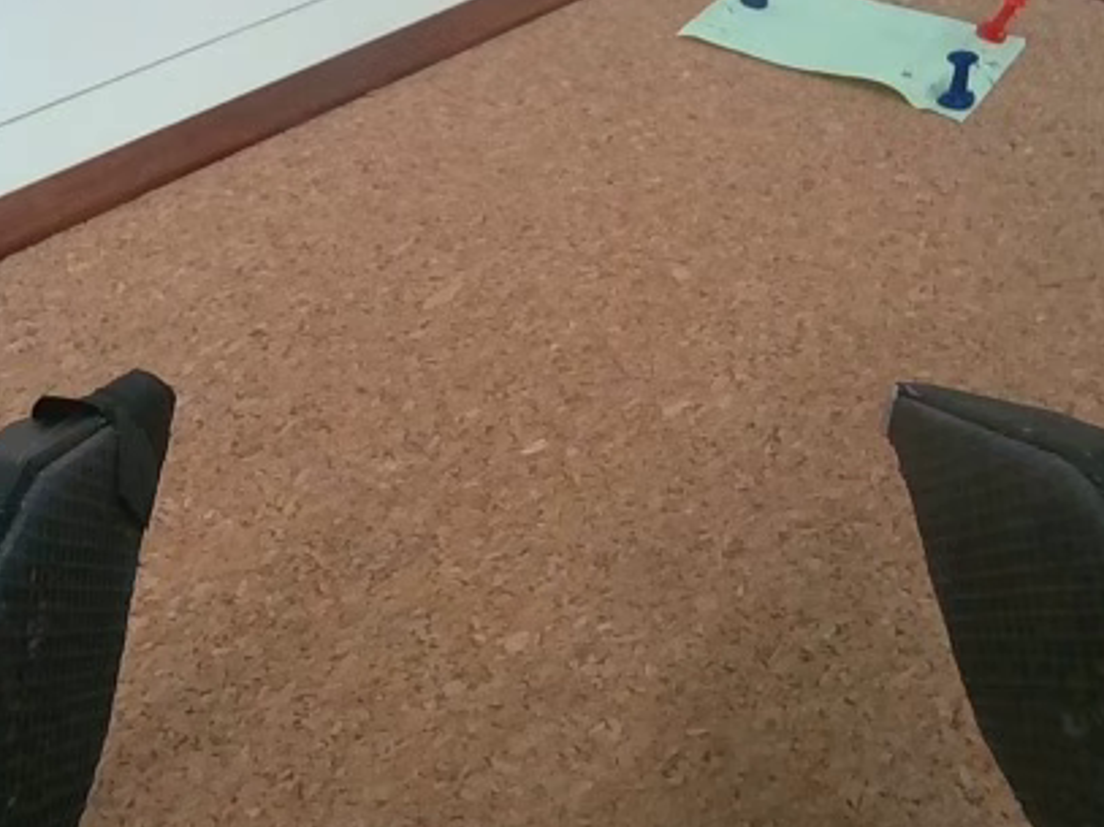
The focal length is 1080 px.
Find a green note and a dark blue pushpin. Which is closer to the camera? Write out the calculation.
Green note: at (815, 28), depth ≈ 28.5 cm
Dark blue pushpin: at (961, 61), depth ≈ 24.9 cm
Depths: 24.9 < 28.5
Answer: dark blue pushpin
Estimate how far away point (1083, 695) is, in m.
0.072
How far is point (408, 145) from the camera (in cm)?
24.7
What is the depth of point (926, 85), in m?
0.261
